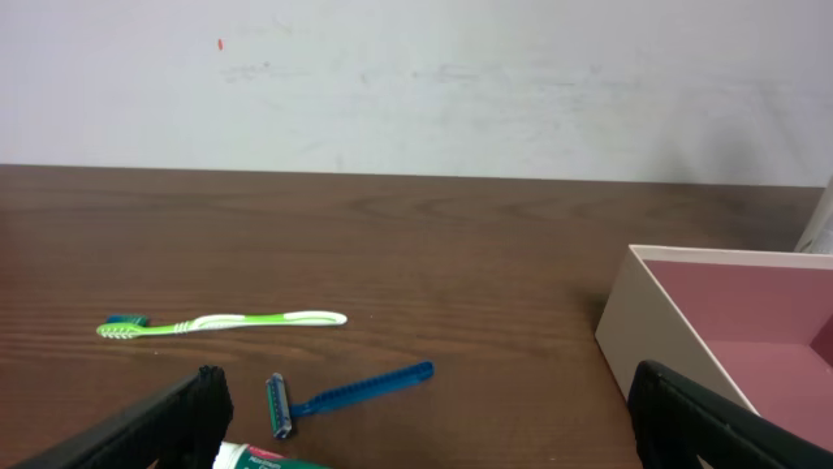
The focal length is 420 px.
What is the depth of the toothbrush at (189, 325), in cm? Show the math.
True span ≈ 19.2 cm
Edges: (98, 327), (345, 322)
Span in the image = √((345 − 98)² + (327 − 322)²) = 247 px
Distance = focal length × true span / span in the image = 420 × 19.2 / 247 = 32.6 cm
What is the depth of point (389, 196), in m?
0.56
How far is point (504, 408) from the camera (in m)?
0.29
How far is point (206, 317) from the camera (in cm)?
34.6
